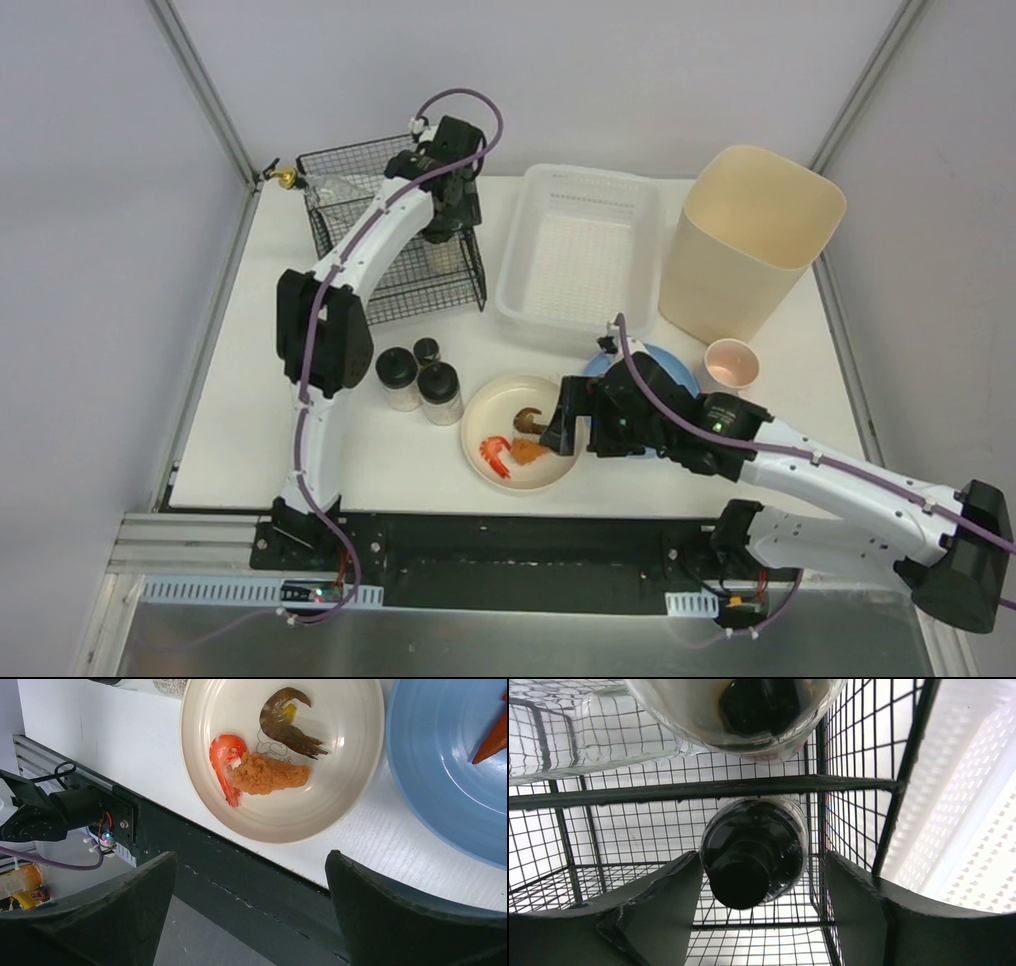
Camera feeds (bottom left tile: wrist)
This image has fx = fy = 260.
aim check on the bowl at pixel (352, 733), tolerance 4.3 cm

No

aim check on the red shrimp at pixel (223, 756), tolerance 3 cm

No

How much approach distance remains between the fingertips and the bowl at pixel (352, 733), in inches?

About 4.3 in along the axis.

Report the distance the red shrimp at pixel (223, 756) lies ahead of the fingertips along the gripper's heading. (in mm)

Roughly 147 mm ahead of the tips.

